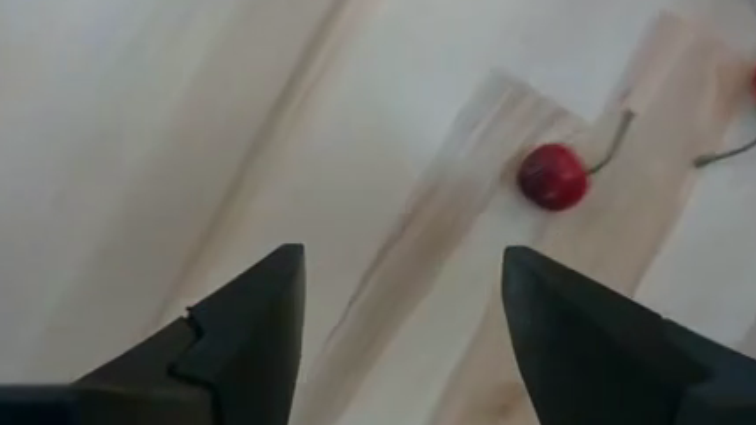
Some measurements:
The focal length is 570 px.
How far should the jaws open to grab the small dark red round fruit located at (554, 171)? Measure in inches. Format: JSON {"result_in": 0.9}
